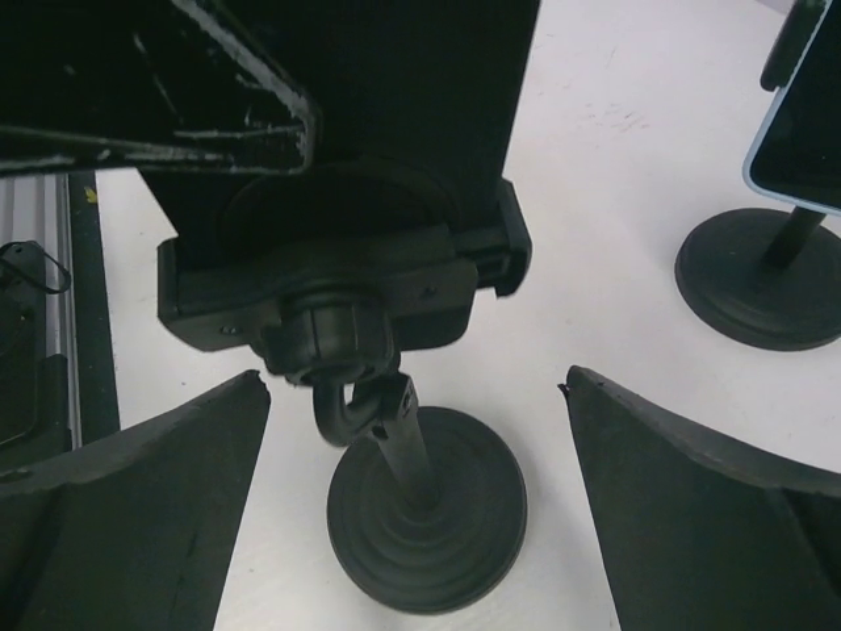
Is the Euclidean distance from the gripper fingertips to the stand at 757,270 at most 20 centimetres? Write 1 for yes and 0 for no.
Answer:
0
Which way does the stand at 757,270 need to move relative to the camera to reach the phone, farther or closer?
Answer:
Closer
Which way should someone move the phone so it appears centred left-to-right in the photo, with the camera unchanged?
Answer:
Left
